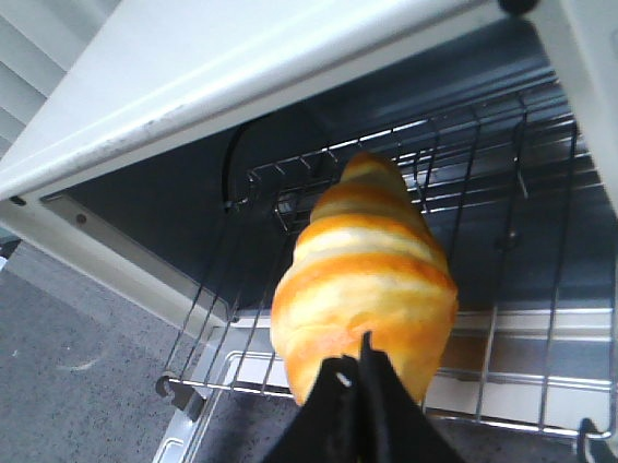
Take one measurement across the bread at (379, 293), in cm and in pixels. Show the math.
Real size ≈ 6.7 cm
Opposite edges: (292, 264), (454, 319)
Apparent size = √((454 − 292)² + (319 − 264)²) = 171 px
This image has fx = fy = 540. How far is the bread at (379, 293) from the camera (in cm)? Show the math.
Distance = focal length × real size ÷ apparent size = 540 × 6.7 ÷ 171 = 21.2 cm
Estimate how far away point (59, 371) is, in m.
0.56
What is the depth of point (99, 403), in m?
0.48
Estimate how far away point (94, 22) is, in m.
0.69
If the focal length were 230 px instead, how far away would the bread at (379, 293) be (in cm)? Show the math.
Distance = focal length × real size ÷ apparent size = 230 × 6.7 ÷ 171 = 9.0 cm
